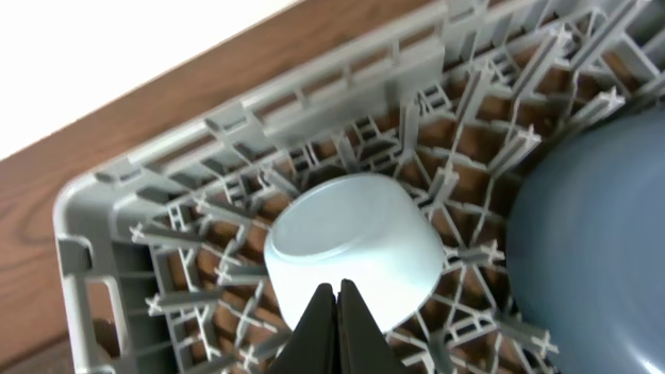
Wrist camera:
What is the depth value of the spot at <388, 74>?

27.4 cm

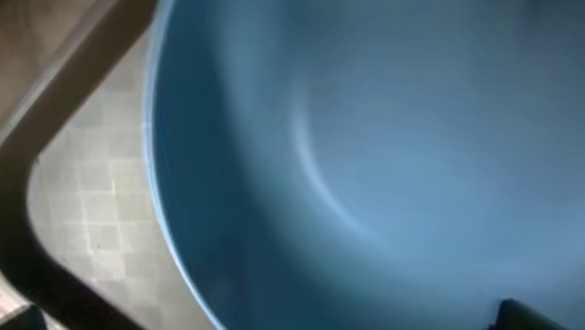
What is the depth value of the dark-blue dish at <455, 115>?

18.4 cm

